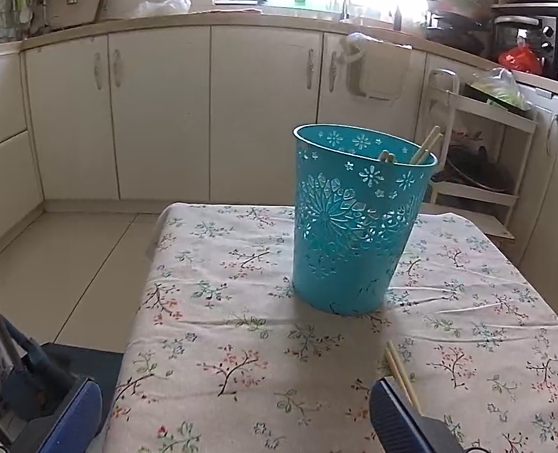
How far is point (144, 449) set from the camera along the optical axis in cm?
19.1

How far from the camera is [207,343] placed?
0.961 feet

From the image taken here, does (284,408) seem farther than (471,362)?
No

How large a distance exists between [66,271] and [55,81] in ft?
2.44

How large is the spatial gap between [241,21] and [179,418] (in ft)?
3.97

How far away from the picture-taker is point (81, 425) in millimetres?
83

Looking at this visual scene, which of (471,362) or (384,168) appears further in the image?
(471,362)

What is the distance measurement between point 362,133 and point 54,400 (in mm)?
702

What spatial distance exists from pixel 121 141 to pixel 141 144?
8.3cm

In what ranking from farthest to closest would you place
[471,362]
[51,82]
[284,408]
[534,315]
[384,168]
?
[51,82] → [534,315] → [471,362] → [384,168] → [284,408]

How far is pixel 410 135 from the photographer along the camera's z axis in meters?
1.27

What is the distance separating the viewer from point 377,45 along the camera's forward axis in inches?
39.64

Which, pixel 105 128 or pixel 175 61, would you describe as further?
pixel 105 128

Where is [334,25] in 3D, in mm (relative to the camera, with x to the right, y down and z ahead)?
(206, -689, 1103)

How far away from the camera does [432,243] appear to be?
50.3cm

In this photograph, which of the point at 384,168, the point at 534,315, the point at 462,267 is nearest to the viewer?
the point at 384,168

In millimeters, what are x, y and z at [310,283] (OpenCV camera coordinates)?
(30, 55, 350)

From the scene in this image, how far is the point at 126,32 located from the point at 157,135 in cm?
41.7

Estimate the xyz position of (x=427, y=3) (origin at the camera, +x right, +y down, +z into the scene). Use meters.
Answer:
(0.698, -1.031, 1.337)

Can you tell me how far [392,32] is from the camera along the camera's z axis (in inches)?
43.46

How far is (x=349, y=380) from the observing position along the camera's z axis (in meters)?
0.27

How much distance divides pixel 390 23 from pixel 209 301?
1731mm

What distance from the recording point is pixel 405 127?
1.26m
